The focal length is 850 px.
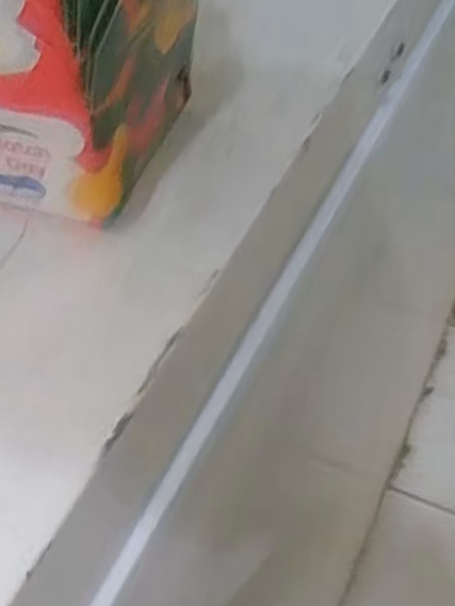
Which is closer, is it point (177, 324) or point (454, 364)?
point (177, 324)

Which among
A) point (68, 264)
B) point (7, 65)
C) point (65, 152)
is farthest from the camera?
point (68, 264)

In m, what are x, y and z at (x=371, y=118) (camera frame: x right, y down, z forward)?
(0.078, -0.101, 0.461)

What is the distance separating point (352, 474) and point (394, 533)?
0.09m

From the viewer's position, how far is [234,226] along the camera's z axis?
34.6 centimetres

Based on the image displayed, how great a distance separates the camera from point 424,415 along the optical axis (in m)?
1.25

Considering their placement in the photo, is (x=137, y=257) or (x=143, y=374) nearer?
(x=143, y=374)

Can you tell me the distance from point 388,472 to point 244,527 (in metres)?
0.23

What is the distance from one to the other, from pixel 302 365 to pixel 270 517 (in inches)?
8.29

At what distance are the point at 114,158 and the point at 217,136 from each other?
8.2cm

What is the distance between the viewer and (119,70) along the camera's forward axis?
11.20 inches

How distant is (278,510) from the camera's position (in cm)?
111.5

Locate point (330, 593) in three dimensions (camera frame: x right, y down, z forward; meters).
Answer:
(0.122, 0.346, 1.080)

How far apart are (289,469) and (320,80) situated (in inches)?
31.27

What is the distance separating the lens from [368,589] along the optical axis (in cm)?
109.5

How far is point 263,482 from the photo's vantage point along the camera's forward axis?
1.12 m

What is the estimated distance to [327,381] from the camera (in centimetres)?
120.9

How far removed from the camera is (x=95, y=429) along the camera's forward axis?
284 millimetres

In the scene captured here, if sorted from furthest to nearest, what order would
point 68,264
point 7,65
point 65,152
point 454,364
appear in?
point 454,364, point 68,264, point 65,152, point 7,65

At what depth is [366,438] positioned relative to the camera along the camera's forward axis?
47.46 inches

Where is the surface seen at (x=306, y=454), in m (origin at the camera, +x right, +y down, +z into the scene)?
(0.103, 0.197, 1.165)

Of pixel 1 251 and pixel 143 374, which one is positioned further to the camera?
pixel 1 251

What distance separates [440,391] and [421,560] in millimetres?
249
